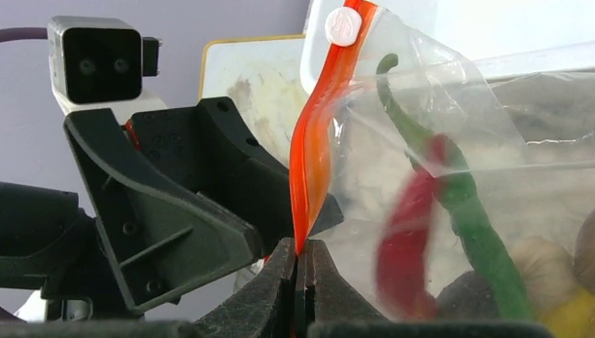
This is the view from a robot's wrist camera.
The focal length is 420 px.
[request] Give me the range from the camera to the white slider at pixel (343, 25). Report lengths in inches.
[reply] Looks like 6.8 in.
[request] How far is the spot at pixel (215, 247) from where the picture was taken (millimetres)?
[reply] Maybe 167 mm.
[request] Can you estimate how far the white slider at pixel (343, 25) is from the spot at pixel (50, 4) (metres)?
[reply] About 0.618 m.
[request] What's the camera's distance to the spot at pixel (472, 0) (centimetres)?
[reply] Roughly 45.5 cm from the viewpoint.
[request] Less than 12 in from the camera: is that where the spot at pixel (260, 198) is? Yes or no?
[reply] Yes
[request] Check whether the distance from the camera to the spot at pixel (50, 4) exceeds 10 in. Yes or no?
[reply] Yes
